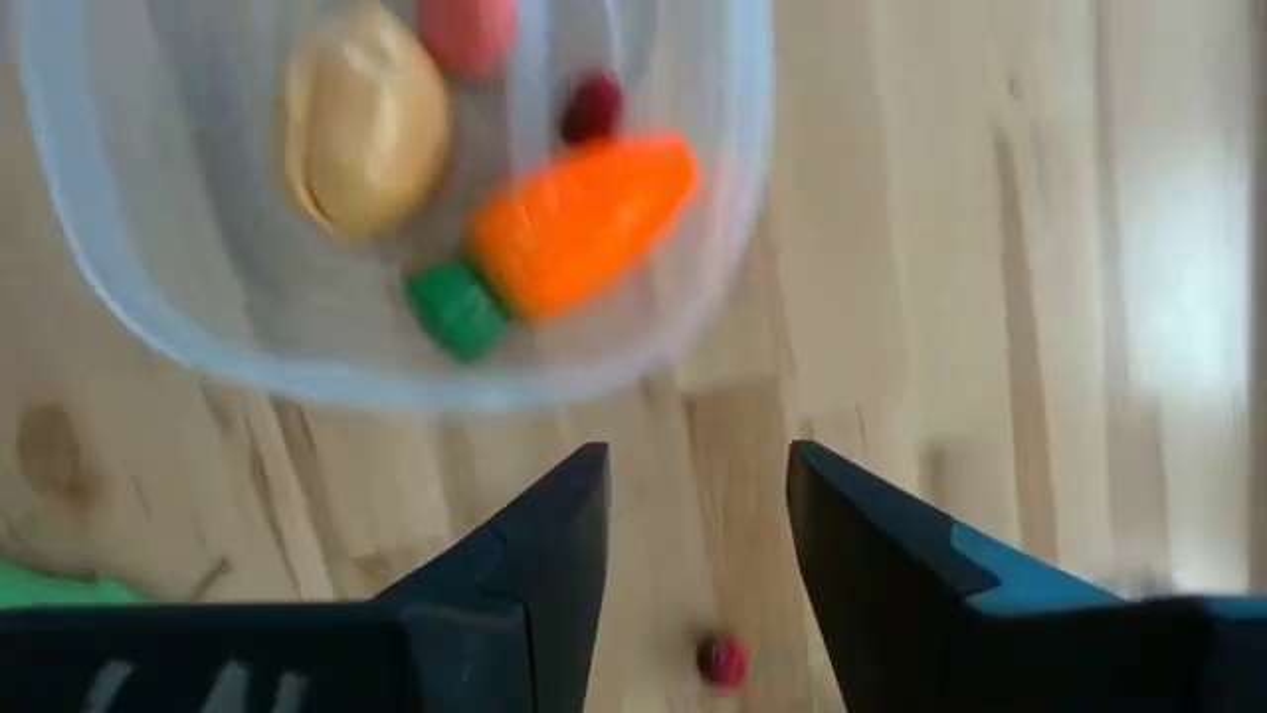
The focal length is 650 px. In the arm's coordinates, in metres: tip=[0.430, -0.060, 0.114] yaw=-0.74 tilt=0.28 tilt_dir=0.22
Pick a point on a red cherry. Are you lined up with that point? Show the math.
Red cherry: at (596, 105)
Where the gripper would land: (614, 367)
Offset right in the picture ≈ -0.007 m
Offset up in the picture ≈ 0.086 m
Picture right, in the arm's axes = (cos(yaw), sin(yaw)) = (cos(-0.74), sin(-0.74)) = (0.738, -0.674)
Picture up, in the arm's axes = (-sin(yaw), cos(yaw)) = (0.674, 0.738)
Move = offset right × picture right + offset up × picture up = -0.007 × (0.738, -0.674) + 0.086 × (0.674, 0.738) = (0.053, 0.068) m
Target = tip + move = (0.430, -0.060) + (0.053, 0.068) = (0.483, 0.008) m
Length of the move = √(0.053² + 0.068²) = 0.086 m
Lined up (within 0.02 m)? 0.086 ≥ 0.02, so no
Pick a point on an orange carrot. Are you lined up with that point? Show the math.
Orange carrot: at (575, 224)
Where the gripper would land: (614, 367)
Offset right in the picture ≈ -0.016 m
Offset up in the picture ≈ 0.047 m
Picture right, in the arm's axes = (cos(yaw), sin(yaw)) = (cos(-0.74), sin(-0.74)) = (0.738, -0.674)
Picture up, in the arm's axes = (-sin(yaw), cos(yaw)) = (0.674, 0.738)
Move = offset right × picture right + offset up × picture up = -0.016 × (0.738, -0.674) + 0.047 × (0.674, 0.738) = (0.020, 0.045) m
Target = tip + move = (0.430, -0.060) + (0.020, 0.045) = (0.450, -0.015) m
Length of the move = √(0.020² + 0.045²) = 0.049 m
Lined up (within 0.02 m)? 0.049 ≥ 0.02, so no
